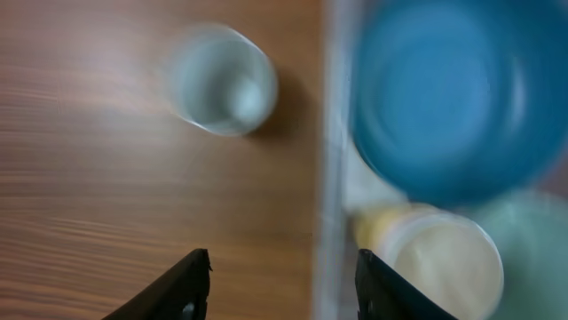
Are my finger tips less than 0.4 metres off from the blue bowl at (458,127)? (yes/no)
Yes
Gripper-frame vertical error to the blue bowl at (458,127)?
0.025 metres down
